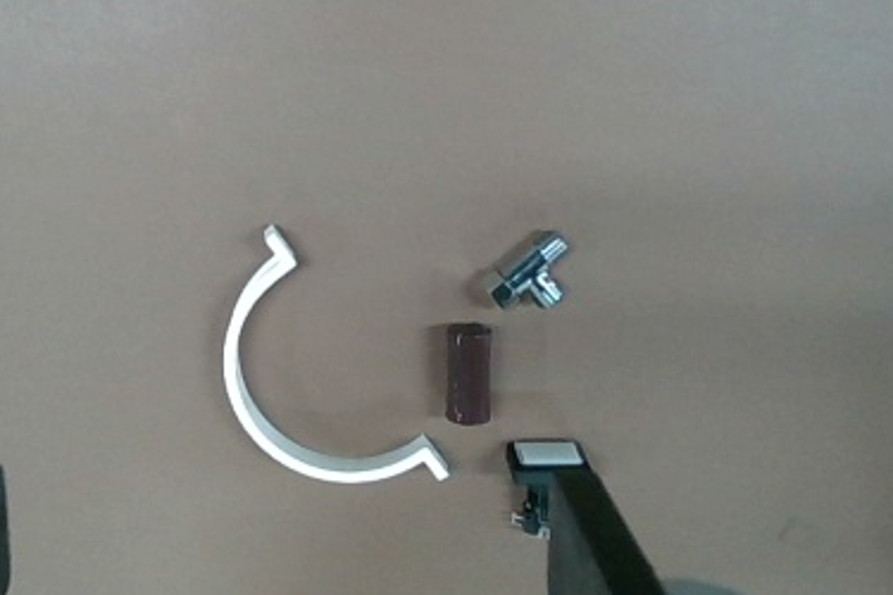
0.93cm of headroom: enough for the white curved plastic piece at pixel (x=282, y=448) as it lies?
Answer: Nope
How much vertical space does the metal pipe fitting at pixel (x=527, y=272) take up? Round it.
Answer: I'd say 2cm.
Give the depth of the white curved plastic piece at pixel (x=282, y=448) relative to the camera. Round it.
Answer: I'd estimate 60cm.
